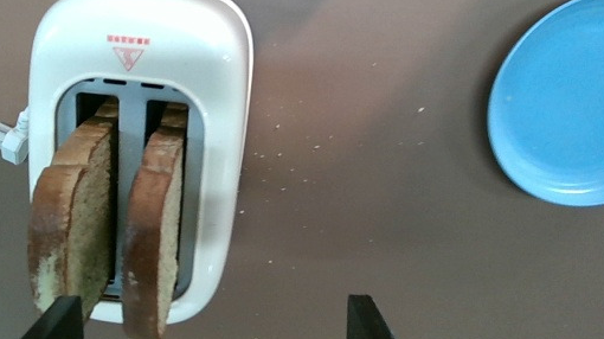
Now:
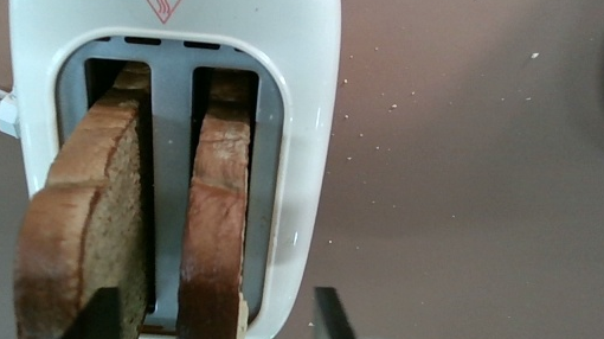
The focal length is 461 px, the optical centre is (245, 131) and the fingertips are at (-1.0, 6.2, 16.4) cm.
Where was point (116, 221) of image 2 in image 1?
[92, 197]
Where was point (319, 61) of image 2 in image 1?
[228, 98]
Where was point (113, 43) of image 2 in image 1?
[95, 83]
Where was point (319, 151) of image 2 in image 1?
[232, 159]
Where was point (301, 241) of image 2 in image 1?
[222, 227]
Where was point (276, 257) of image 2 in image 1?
[201, 237]
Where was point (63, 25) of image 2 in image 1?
[64, 70]
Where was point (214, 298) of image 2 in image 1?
[145, 230]
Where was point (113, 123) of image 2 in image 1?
[94, 134]
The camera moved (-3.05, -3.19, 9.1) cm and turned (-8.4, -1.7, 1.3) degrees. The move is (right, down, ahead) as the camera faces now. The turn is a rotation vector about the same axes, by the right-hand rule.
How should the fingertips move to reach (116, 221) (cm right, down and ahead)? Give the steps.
Same point in image 1: (92, 197)
Lens distortion: small
Without the rotation = (92, 197) rotated by (8.4, 1.7, -1.3) degrees = (109, 132)
Parallax in y = 132 - 221 = -89 px
Pixels from centre = 132 - 131 = 1 px
Depth = (focal length * move down - pixels from centre * move ahead) / parallax = (461 * (-3.19) - 1 * 9.1) / (-89) = (-1470.59 - 9.1) / (-89) = -1479.69 / (-89) = 16.6 cm
Right of the camera = (x - centre x) * depth / focal length = (116 - 245) * 16.6 / 461 = -4.6 cm
Down from the camera = (y - centre y) * depth / focal length = (221 - 131) * 16.6 / 461 = 3.2 cm
From the fingertips = (right, down, depth) - fingertips = (-4.6, 3.2, 16.6) - (-1.0, 6.2, 16.4) = (-3.6, -3.0, 0.2) cm
Would closing now pinch that exact spot? no
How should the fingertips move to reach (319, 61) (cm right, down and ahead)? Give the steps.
Same point in image 1: (228, 98)
Lens distortion: small
Without the rotation = (228, 98) rotated by (8.4, 1.7, -1.3) degrees = (240, 29)
Parallax in x = 240 - 319 = -79 px
Pixels from centre = 240 - 245 = -5 px
Depth = (focal length * move right - pixels from centre * move ahead) / parallax = (461 * (-3.05) - (-5) * 9.1) / (-79) = (-1406.05 - (-45.5)) / (-79) = -1360.55 / (-79) = 17.2 cm
Right of the camera = (x - centre x) * depth / focal length = (319 - 245) * 17.2 / 461 = 2.8 cm
Down from the camera = (y - centre y) * depth / focal length = (61 - 131) * 17.2 / 461 = -2.6 cm
From the fingertips = (right, down, depth) - fingertips = (2.8, -2.6, 17.2) - (-1.0, 6.2, 16.4) = (3.8, -8.8, 0.8) cm
Would closing now pinch that exact spot? no
